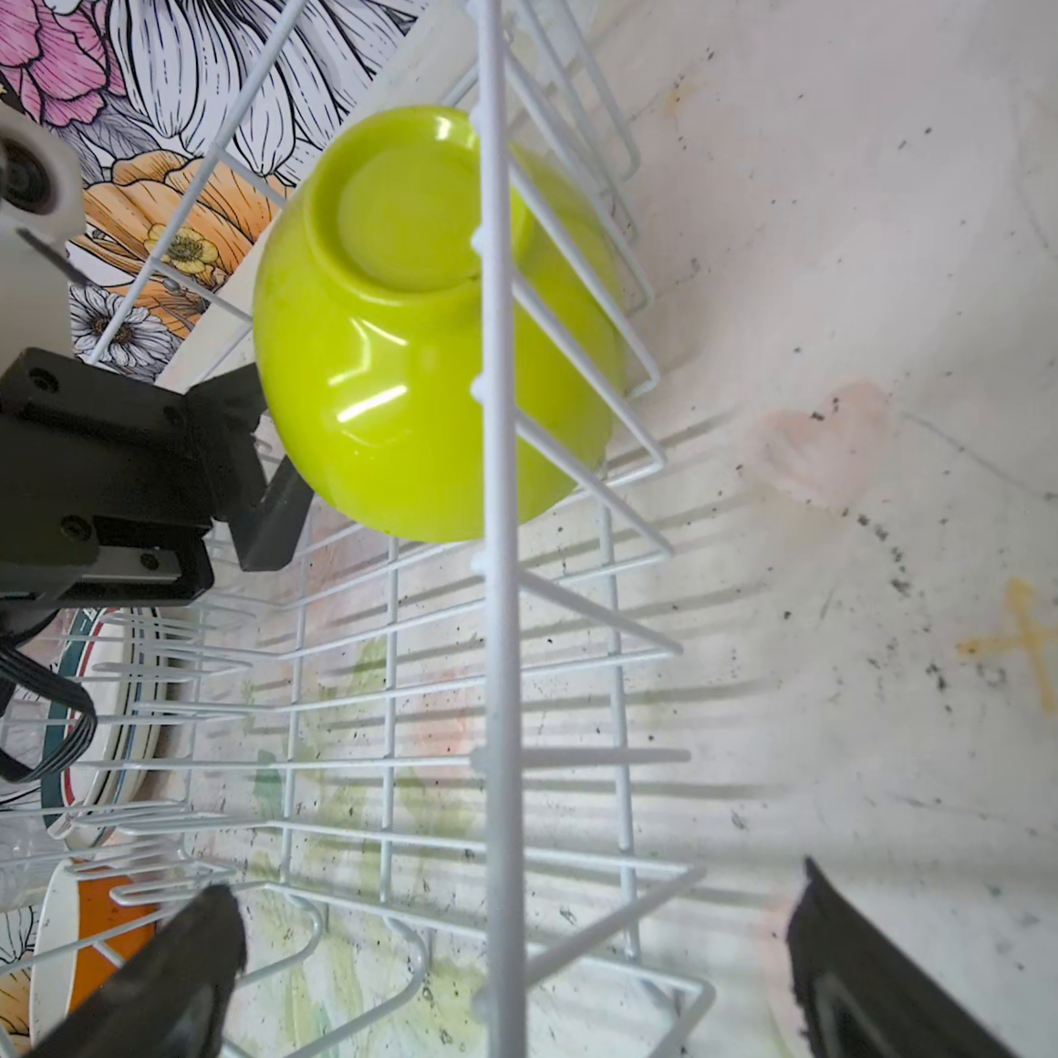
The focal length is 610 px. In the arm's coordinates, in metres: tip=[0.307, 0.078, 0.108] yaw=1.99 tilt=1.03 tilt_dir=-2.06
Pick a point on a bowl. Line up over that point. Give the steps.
Bowl: pixel (369, 272)
Spot straight below the gripper: (773, 849)
Error right in the picture: about -0.027 m
Error up in the picture: about 0.117 m
Picture right, in the arm's axes = (cos(yaw), sin(yaw)) = (cos(1.99), sin(1.99)) = (-0.407, 0.913)
Picture up, in the arm's axes = (-sin(yaw), cos(yaw)) = (-0.913, -0.407)
Move = error right * picture right + error up * picture up = -0.027 * (-0.407, 0.913) + 0.117 * (-0.913, -0.407) = (-0.096, -0.072) m
Target = tip + move = (0.307, 0.078) + (-0.096, -0.072) = (0.211, 0.006) m
Length of the move = sqrt((-0.096)^2 + (-0.072)^2) = 0.120 m
Lined up before the move (within 0.02 m)? 0.120 >= 0.02, so no
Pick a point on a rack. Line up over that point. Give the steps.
Rack: pixel (248, 652)
Spot straight below the gripper: (773, 849)
Error right in the picture: about -0.338 m
Error up in the picture: about 0.084 m
Picture right, in the arm's axes = (cos(yaw), sin(yaw)) = (cos(1.99), sin(1.99)) = (-0.407, 0.913)
Picture up, in the arm's axes = (-sin(yaw), cos(yaw)) = (-0.913, -0.407)
Move = error right * picture right + error up * picture up = -0.338 * (-0.407, 0.913) + 0.084 * (-0.913, -0.407) = (0.061, -0.343) m
Target = tip + move = (0.307, 0.078) + (0.061, -0.343) = (0.368, -0.265) m
Length of the move = sqrt(0.061^2 + (-0.343)^2) = 0.348 m
Lined up before the move (within 0.02 m)? 0.348 >= 0.02, so no
